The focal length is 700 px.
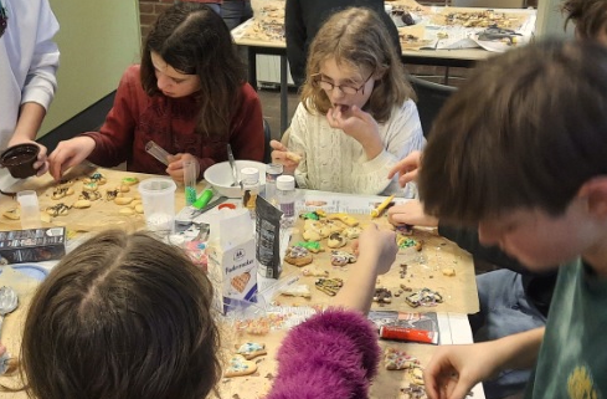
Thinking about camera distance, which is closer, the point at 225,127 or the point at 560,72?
the point at 560,72

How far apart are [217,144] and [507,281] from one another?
3.46 feet

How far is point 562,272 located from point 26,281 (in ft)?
3.92

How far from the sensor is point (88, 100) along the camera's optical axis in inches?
203

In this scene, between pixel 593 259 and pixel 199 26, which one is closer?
pixel 593 259

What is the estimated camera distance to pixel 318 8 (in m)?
3.38

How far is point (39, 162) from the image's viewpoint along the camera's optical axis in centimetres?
216

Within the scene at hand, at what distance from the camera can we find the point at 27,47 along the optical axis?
2295 millimetres

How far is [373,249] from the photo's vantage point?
1.50 m

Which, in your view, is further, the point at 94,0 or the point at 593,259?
the point at 94,0

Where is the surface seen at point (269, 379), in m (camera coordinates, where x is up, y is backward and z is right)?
(-0.36, -1.39, -0.07)

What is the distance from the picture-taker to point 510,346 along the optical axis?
1286 millimetres

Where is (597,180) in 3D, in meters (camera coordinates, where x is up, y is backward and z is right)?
(0.02, -0.78, 0.33)

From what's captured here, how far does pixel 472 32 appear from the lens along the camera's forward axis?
386 cm

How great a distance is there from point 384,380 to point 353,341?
230 millimetres

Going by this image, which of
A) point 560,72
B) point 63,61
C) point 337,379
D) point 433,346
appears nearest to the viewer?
point 560,72

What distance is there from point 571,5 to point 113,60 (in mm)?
4240

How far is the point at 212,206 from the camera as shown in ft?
6.69

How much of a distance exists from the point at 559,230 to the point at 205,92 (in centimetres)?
163

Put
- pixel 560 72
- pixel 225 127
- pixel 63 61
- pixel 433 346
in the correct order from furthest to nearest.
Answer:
pixel 63 61, pixel 225 127, pixel 433 346, pixel 560 72

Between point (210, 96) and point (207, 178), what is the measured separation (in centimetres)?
31

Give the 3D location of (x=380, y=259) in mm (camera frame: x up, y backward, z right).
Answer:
(-129, -1510, 166)

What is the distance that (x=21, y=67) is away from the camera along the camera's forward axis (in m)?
2.30
